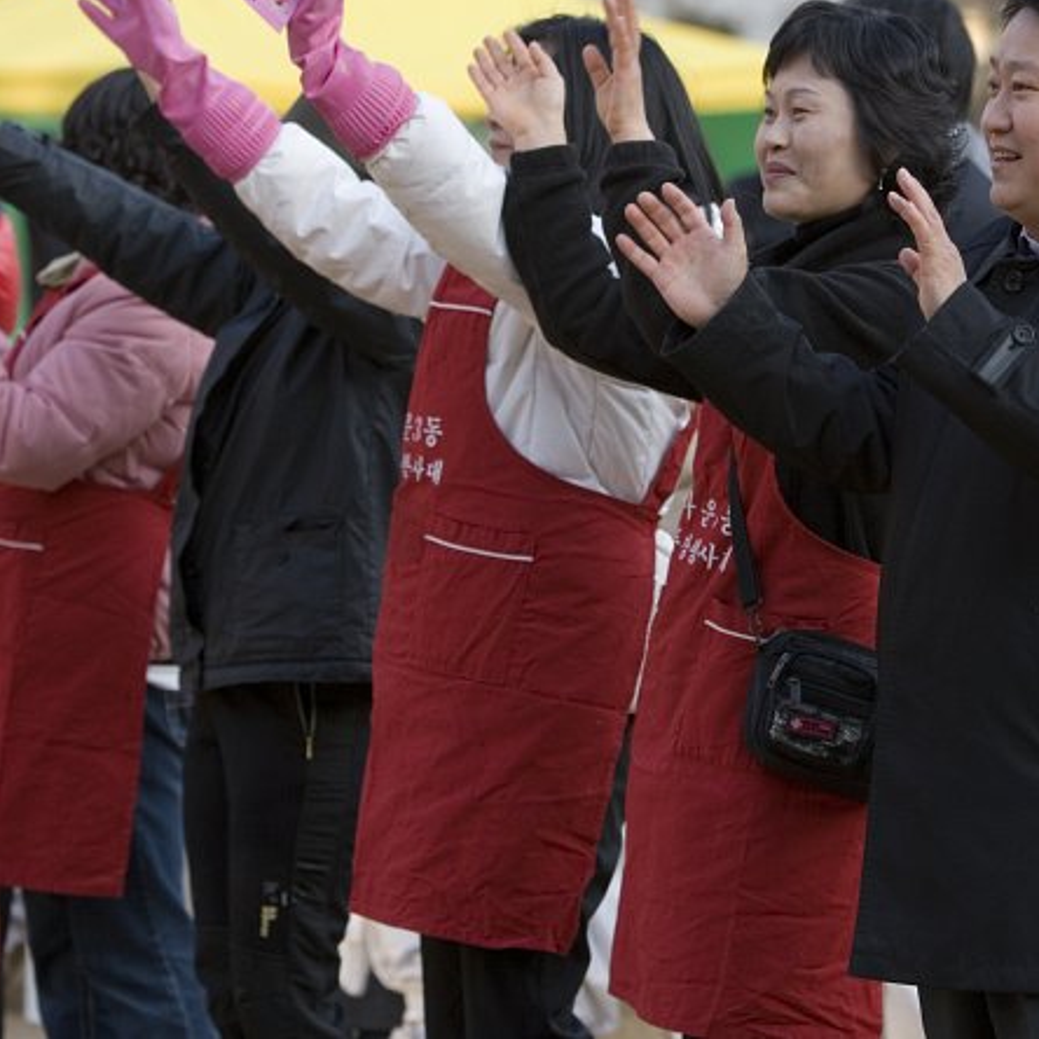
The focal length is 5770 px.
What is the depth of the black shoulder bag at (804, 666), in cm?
663.7
